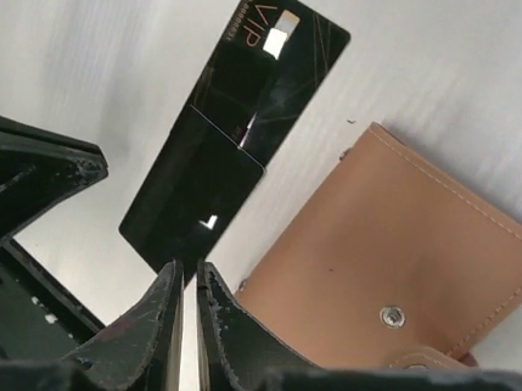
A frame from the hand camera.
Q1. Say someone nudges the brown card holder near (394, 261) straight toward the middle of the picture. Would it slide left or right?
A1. Left

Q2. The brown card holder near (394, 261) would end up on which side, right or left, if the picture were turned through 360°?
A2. Right

